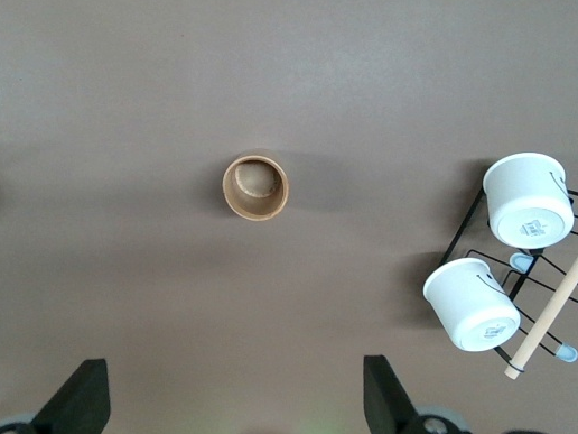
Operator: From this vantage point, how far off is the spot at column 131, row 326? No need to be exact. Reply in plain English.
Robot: Seen from the camera, the spot at column 131, row 326 lies at a depth of 70 centimeters.
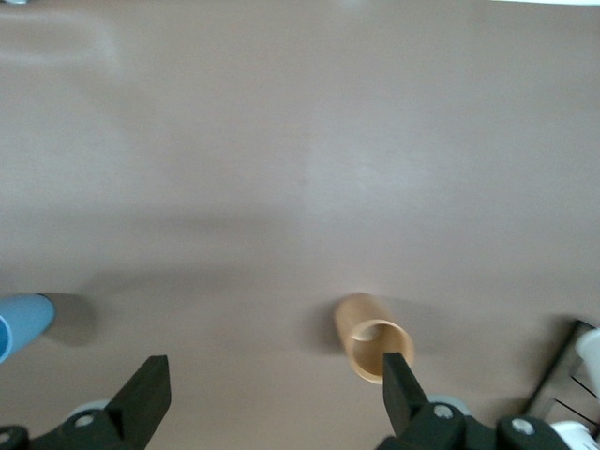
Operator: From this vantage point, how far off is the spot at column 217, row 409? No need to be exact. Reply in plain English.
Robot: Seen from the camera, the spot at column 217, row 409 lies at a depth of 57 centimeters.
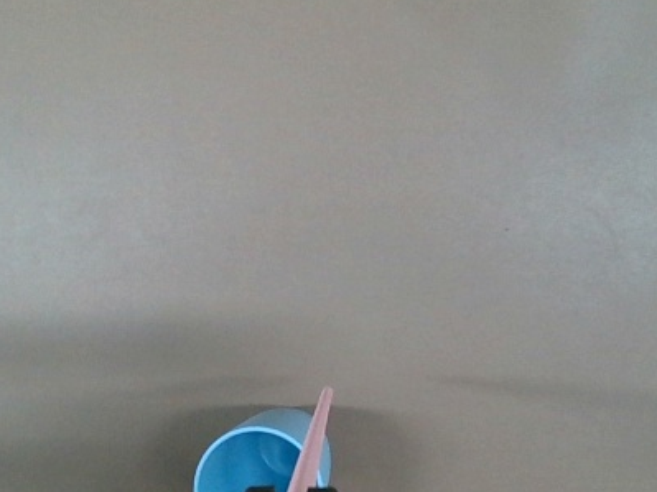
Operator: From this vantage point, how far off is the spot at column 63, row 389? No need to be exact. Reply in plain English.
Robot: Seen from the camera, the spot at column 63, row 389 lies at a depth of 49 centimeters.
